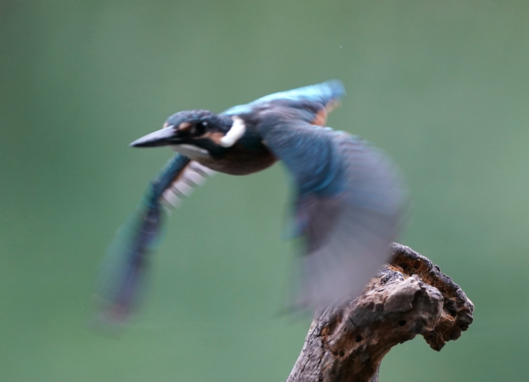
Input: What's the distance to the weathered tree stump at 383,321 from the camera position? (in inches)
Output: About 12.1 in
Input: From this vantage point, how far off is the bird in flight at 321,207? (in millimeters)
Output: About 292 mm
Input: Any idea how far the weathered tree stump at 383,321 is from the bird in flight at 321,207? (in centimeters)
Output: About 5.7 cm
